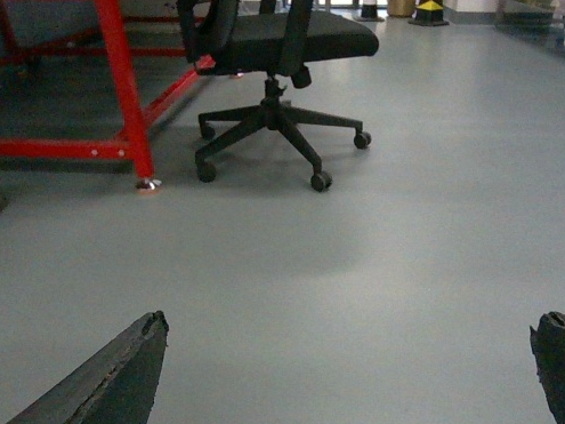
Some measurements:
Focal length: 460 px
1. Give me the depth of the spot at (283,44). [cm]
Approximately 122.8 cm.
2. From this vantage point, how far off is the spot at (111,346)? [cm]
Approximately 9.0 cm.
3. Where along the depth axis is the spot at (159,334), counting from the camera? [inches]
Approximately 4.0 in.
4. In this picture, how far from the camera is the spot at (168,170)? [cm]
Approximately 154.3 cm.
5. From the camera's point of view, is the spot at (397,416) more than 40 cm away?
Yes.
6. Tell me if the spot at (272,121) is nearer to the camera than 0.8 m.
No.
